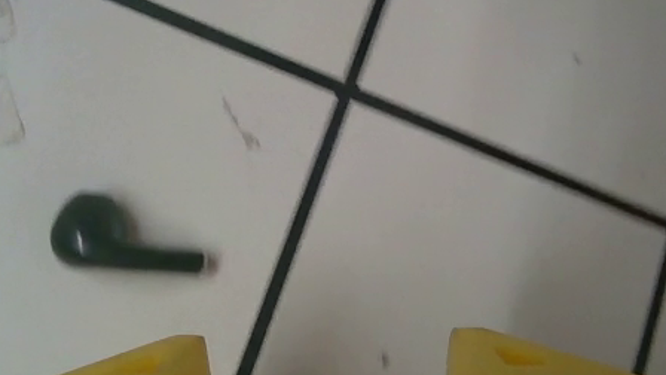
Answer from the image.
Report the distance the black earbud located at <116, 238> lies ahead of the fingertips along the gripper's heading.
About 3.5 centimeters.
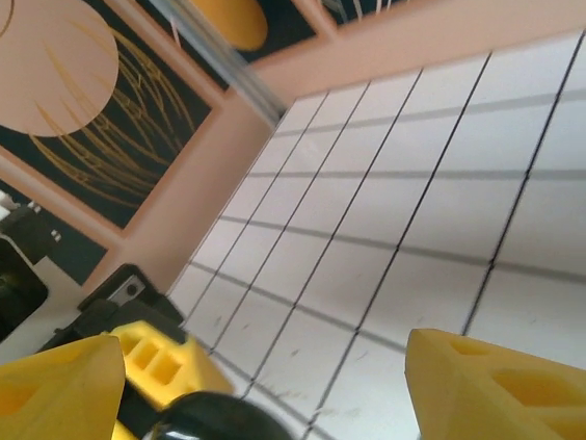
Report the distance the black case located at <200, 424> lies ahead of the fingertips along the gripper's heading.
About 0.7 centimeters.
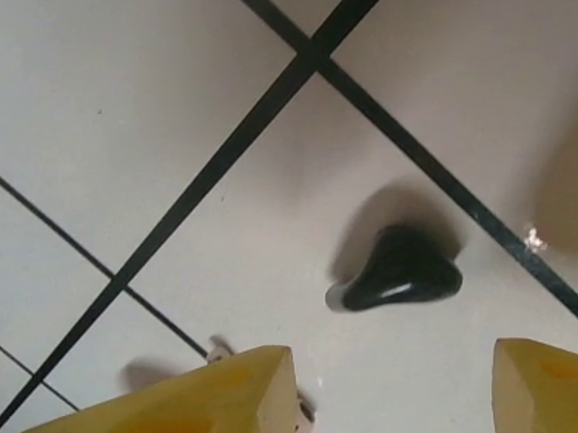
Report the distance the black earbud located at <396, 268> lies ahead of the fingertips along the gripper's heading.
About 1.6 centimeters.
